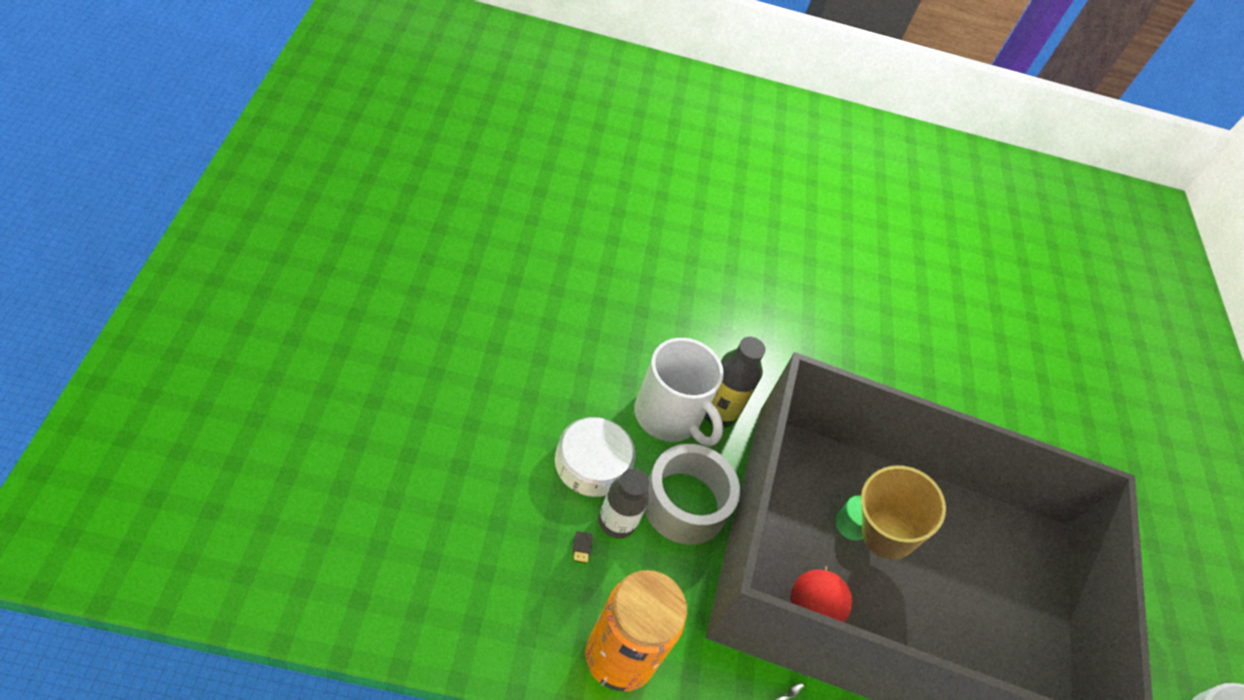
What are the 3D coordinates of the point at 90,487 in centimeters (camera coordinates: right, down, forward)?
(-51.8, 13.4, 90.9)

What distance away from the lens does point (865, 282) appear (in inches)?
51.16

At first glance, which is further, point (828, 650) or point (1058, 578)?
point (1058, 578)

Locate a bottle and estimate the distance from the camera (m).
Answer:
[624,504], 0.938 m

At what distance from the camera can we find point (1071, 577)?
42.04 inches

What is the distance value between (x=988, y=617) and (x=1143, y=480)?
33.5cm

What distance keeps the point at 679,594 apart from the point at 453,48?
37.66 inches

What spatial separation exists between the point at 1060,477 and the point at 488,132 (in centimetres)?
86.7

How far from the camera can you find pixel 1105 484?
104.3 cm

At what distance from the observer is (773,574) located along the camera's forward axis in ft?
3.278

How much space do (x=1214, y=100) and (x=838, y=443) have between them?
2.996m

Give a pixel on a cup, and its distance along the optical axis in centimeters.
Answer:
[900, 510], 101.5 centimeters

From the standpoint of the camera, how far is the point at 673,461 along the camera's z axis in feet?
3.350

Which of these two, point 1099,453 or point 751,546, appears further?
point 1099,453

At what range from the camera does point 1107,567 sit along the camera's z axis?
3.296 feet

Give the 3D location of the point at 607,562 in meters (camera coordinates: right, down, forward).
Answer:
(-0.015, 0.222, 0.972)

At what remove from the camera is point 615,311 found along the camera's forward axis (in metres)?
1.176

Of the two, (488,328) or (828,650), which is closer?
(828,650)

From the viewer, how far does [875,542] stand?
3.172 ft
